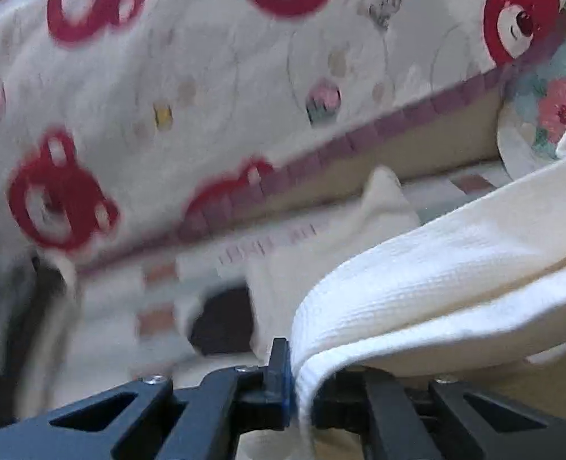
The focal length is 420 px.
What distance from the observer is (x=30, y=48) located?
616mm

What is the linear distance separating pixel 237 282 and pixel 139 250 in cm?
26.0

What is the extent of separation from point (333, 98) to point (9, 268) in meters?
0.62

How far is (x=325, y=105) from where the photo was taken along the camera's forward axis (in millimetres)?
738

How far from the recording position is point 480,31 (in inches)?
26.49

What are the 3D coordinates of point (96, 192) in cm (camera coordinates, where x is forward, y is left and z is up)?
(74.0, 35.2, 7.4)

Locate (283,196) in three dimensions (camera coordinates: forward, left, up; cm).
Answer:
(80.6, -0.1, 6.4)

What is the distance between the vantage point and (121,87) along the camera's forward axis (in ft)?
2.17

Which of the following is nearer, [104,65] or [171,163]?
[104,65]

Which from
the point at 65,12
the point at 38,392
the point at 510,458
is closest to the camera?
the point at 510,458

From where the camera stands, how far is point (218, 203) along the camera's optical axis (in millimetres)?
791

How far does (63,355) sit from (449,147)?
2.729ft

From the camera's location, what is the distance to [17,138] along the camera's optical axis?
663 millimetres

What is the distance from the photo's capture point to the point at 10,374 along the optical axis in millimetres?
461

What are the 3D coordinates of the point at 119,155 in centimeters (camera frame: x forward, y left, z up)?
(71.7, 29.6, 13.7)

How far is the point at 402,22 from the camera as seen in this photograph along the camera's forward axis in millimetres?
681

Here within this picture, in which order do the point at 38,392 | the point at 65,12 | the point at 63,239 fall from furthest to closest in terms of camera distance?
the point at 63,239 → the point at 65,12 → the point at 38,392

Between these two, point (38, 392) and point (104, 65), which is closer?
point (38, 392)

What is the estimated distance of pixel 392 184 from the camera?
72.8cm

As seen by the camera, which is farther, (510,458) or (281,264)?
(281,264)

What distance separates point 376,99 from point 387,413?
73.2cm

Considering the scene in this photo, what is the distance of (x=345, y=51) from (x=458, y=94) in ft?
0.79

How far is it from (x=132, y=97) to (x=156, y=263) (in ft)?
1.02
